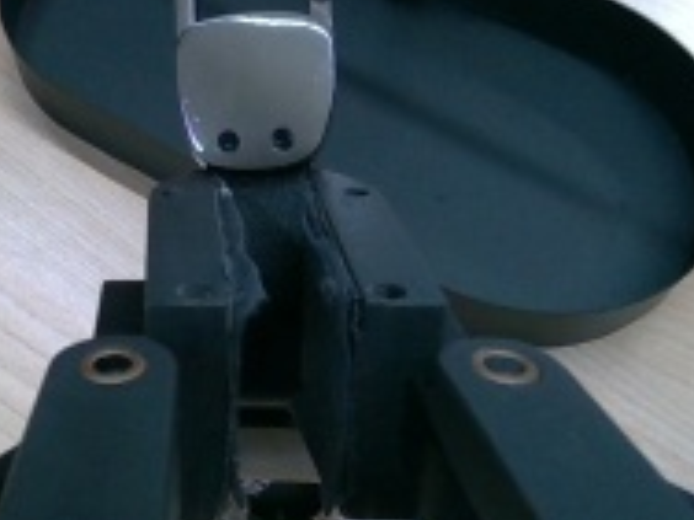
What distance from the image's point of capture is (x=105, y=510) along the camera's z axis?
0.05 meters

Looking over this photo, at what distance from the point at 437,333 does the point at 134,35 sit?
0.30 meters

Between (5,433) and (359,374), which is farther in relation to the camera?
(5,433)

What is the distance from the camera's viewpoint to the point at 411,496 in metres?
0.09

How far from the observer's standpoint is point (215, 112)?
115 mm

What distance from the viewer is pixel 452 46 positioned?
0.35m

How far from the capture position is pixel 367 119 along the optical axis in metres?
0.33

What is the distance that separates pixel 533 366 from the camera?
77 mm

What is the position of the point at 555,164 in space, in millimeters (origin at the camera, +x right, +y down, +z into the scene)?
(78, -38, 327)

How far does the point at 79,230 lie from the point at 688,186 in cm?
22.8

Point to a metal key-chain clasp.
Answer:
(256,27)

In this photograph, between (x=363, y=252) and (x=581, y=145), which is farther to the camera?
(x=581, y=145)

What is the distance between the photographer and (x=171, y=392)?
0.221 ft

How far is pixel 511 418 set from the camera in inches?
2.71

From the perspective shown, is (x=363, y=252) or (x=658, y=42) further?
(x=658, y=42)

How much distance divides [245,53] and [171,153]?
176mm

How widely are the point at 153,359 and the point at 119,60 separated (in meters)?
0.29

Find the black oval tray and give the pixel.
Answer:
(592, 304)

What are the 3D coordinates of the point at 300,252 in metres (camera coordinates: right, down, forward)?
(-0.006, -0.001, 0.098)
